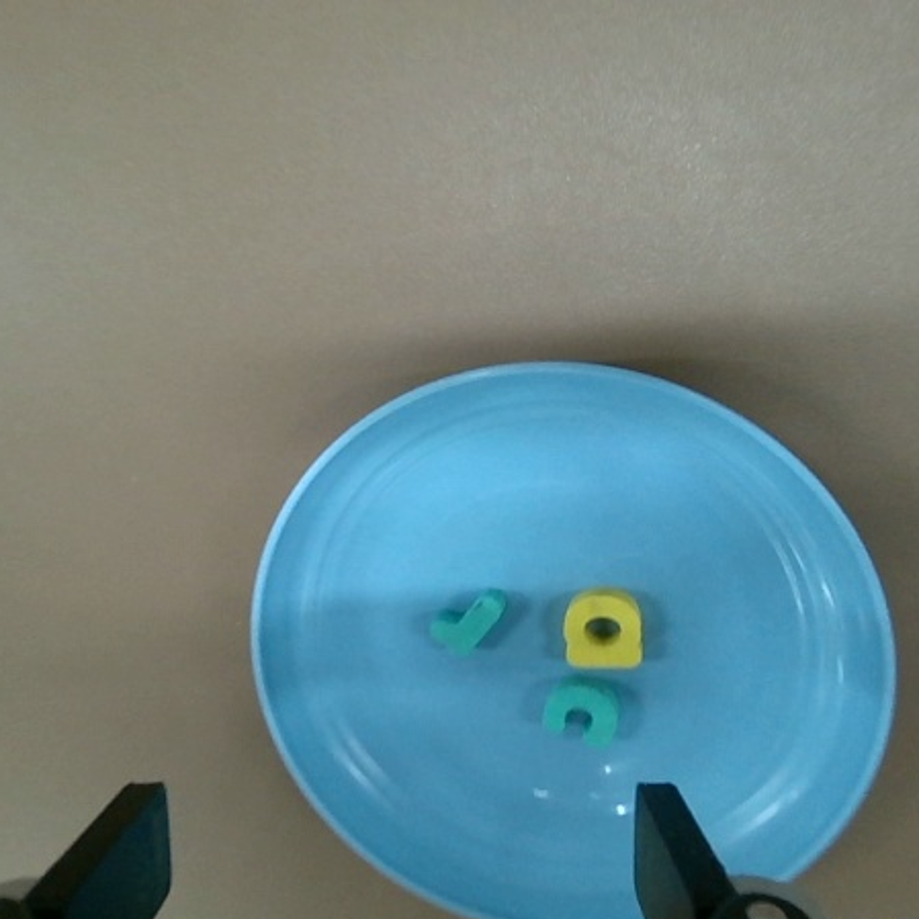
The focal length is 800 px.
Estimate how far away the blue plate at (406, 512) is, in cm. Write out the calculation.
Real size ≈ 19.2 cm
Edge pixels: (285, 764), (853, 532)
Size in the image = sqrt((853 - 285)^2 + (764 - 532)^2) = 614 px
Distance from the camera = focal length * real size / size in the image = 800 * 19.2 / 614 = 25.0 cm
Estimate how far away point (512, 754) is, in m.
0.27
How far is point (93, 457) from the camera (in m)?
0.28
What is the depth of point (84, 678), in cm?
31.2
